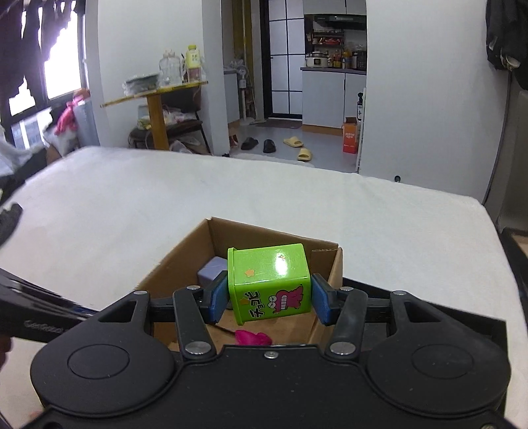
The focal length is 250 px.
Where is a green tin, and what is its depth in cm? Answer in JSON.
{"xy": [269, 283], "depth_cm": 11.7}
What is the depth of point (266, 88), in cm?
299.5
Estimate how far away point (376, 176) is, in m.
1.461
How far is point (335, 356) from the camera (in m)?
0.053
